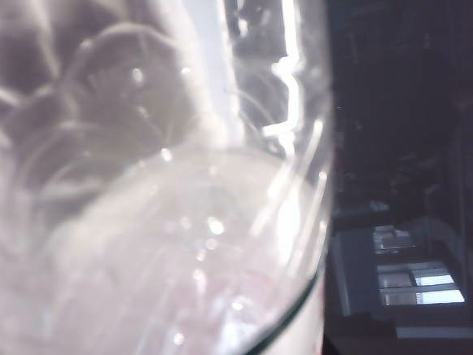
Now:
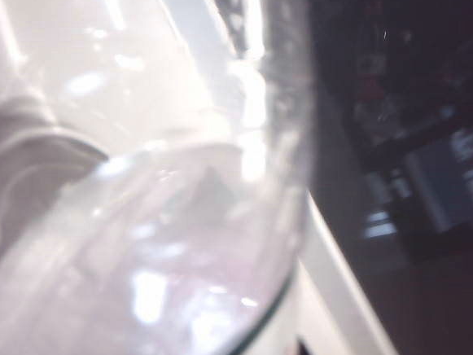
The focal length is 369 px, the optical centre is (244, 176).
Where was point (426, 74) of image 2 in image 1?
[368, 171]
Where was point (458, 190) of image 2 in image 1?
[369, 279]
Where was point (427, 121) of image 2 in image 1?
[359, 211]
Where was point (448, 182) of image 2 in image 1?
[362, 270]
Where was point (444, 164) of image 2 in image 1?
[363, 253]
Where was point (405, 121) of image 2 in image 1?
[341, 205]
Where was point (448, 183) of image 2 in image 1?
[363, 270]
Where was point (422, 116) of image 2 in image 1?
[356, 205]
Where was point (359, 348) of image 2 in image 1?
out of view
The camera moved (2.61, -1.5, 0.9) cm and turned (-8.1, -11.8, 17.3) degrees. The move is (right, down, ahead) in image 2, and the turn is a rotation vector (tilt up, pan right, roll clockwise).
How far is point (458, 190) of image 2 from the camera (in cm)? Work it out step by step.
Same point in image 1: (369, 279)
Lens distortion: small
Corrected for the turn = (369, 279) rotated by (8.1, 11.8, -17.3) degrees = (477, 176)
Disparity in x = 477 − 458 = 19 px
Pixels from centre = 477 − 244 = 233 px
Depth = (focal length × move right − pixels from centre × move ahead) ÷ disparity = (369 × 2.61 − 233 × 0.9) ÷ 19 = (963.09 − 209.7) ÷ 19 = 753.39 ÷ 19 = 39.7 cm
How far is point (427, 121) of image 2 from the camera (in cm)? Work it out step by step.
Same point in image 1: (359, 211)
Lens distortion: small
Corrected for the turn = (359, 211) rotated by (8.1, 11.8, -17.3) degrees = (447, 109)
Disparity in x = 447 − 427 = 20 px
Pixels from centre = 447 − 244 = 203 px
Depth = (focal length × move right − pixels from centre × move ahead) ÷ disparity = (369 × 2.61 − 203 × 0.9) ÷ 20 = (963.09 − 182.7) ÷ 20 = 780.39 ÷ 20 = 39.0 cm
